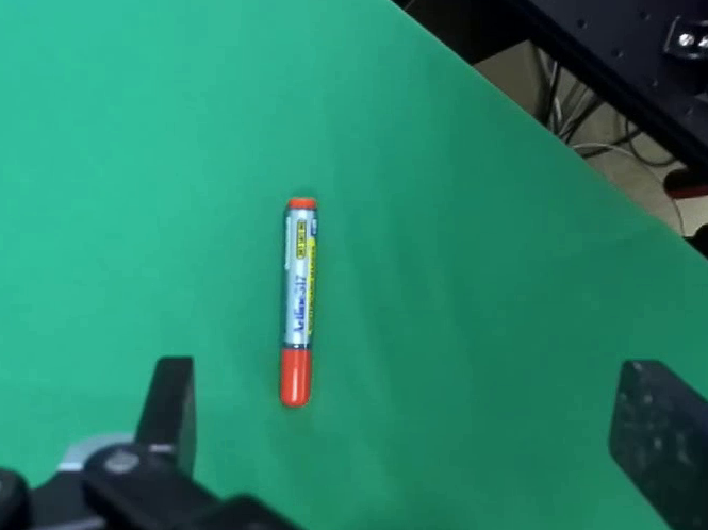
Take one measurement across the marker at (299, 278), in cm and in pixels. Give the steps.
True size ≈ 12.8 cm
Opposite edges: (295, 406), (302, 198)
Size in pixels = sqrt((302 - 295)^2 + (406 - 198)^2) = 208 px
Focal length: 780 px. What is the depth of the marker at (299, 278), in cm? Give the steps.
Distance = focal length * true size / size in pixels = 780 * 12.8 / 208 = 48.0 cm
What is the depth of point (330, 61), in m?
0.486
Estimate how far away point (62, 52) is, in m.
0.471
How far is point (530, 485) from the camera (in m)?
0.513
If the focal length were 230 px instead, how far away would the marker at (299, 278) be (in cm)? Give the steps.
Distance = focal length * true size / size in pixels = 230 * 12.8 / 208 = 14.2 cm
